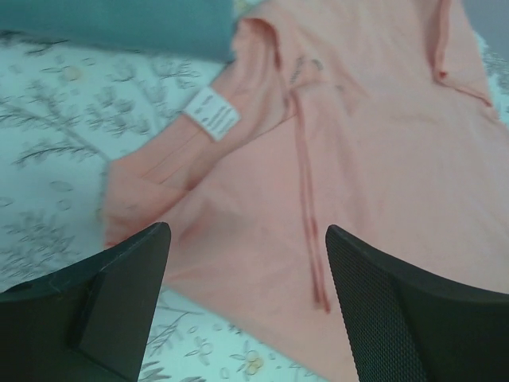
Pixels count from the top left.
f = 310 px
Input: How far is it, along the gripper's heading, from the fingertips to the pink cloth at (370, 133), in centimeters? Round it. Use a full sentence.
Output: Only counting the approach direction, the pink cloth at (370, 133) is forward of the fingertip plane by 14 centimeters.
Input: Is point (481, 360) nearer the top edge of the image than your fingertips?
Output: No.
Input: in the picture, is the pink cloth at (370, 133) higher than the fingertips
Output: Yes.
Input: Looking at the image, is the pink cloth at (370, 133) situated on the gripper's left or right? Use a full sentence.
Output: To grasp the pink cloth at (370, 133), the jaws have to slide right.
